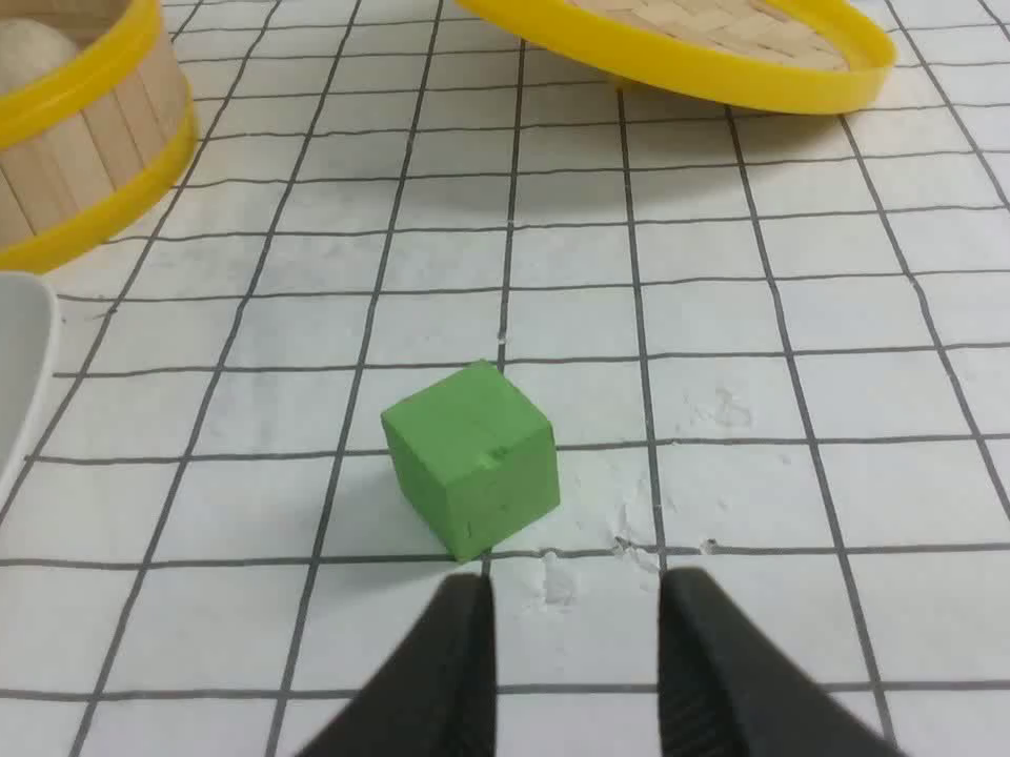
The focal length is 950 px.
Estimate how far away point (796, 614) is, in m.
0.248
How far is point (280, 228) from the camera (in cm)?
39.7
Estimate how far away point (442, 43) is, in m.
0.519
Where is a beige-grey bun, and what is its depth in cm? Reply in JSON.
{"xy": [15, 59], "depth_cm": 39.0}
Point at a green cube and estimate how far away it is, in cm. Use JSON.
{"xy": [471, 456], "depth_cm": 24.7}
